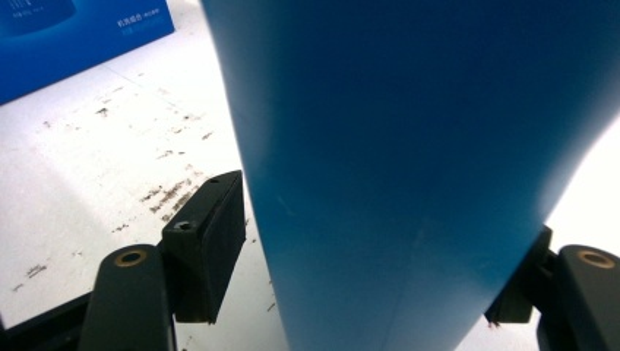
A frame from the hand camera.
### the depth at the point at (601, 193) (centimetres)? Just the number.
18.8

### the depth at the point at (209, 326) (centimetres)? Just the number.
14.5

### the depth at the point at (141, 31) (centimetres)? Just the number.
33.4

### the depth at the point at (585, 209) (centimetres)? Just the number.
18.1

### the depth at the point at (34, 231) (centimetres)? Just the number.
18.3

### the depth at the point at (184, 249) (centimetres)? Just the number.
6.8

